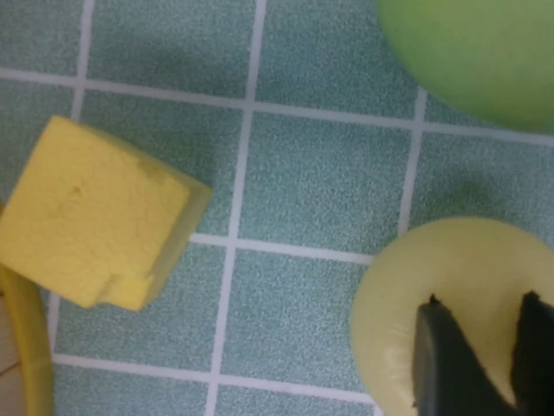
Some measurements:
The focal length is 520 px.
Input: Range to pixel [158, 105] in mm?
Output: approx. 156 millimeters
Input: Can you tell how far pixel [225, 301] is from the camera in mm?
Output: approx. 155 millimeters
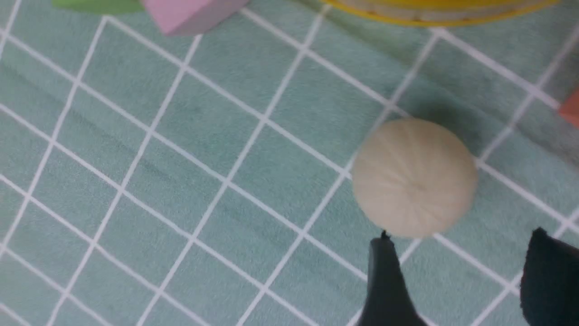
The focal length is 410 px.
Input: Range to pixel [379, 62] in mm?
Output: approx. 195 millimeters
Input: Can you tell how far pixel [22, 84] is from the camera in mm?
Output: approx. 231 millimeters
